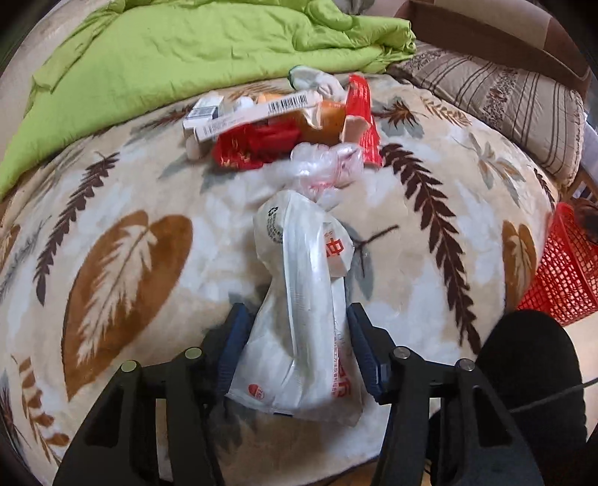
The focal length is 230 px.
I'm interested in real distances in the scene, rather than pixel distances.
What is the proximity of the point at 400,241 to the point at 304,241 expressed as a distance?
0.090 meters

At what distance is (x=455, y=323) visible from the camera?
0.410 ft

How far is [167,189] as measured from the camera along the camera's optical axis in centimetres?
18.7

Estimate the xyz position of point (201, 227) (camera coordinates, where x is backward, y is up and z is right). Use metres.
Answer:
(-0.158, 0.015, -0.071)

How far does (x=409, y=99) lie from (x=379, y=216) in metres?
0.352

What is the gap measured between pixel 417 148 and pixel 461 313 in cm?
20.4

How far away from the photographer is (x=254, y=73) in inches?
14.33

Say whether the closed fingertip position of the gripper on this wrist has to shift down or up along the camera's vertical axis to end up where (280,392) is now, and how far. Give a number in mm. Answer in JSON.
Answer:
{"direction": "down", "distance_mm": 26}

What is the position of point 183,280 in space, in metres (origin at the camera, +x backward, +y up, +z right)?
(-0.133, -0.020, -0.073)

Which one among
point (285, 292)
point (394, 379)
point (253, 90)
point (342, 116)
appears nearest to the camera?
point (394, 379)

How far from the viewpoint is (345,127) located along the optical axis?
165mm

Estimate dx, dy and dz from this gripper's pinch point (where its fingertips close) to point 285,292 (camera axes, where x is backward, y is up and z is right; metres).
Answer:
(0.031, 0.016, -0.005)

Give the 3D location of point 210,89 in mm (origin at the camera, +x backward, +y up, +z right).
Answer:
(-358, 321, -177)

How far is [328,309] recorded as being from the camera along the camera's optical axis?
90mm

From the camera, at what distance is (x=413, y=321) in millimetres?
124

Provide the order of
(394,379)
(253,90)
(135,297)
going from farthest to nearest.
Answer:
1. (253,90)
2. (135,297)
3. (394,379)

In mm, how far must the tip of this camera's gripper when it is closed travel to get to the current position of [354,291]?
35

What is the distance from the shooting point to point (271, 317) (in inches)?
3.89

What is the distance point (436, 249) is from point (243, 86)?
0.445 meters

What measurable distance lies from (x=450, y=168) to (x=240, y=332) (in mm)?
269

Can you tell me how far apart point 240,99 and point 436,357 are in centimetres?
34.4

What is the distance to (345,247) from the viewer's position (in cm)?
10.9

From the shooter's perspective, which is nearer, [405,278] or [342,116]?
[405,278]

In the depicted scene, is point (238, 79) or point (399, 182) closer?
point (399, 182)

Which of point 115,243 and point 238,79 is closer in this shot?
point 115,243

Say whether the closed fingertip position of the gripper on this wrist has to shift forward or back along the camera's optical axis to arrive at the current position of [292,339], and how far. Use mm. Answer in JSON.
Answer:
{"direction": "back", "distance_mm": 41}

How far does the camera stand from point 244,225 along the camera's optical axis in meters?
0.159
